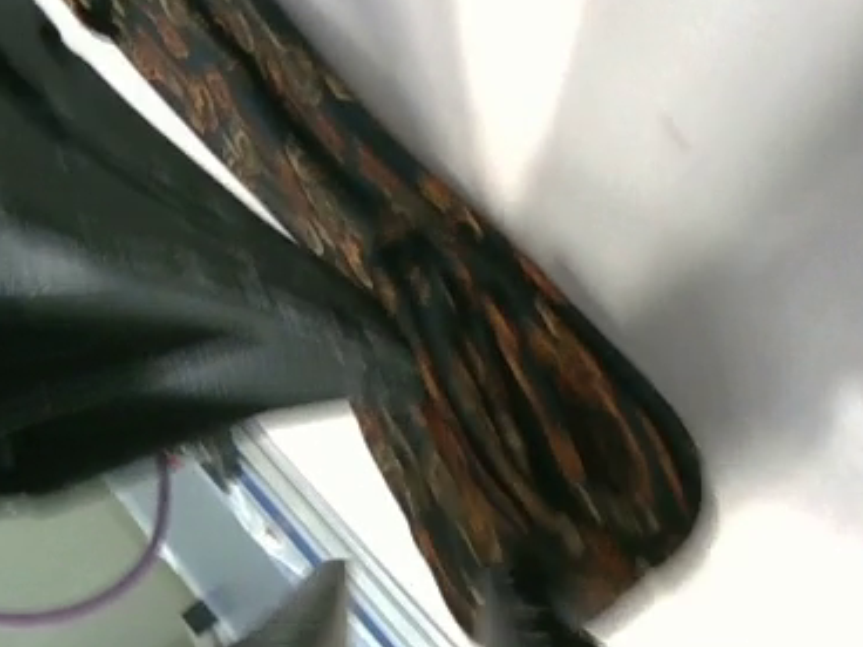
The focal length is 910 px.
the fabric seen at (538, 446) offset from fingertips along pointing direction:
20 mm.
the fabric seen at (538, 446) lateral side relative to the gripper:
Right.
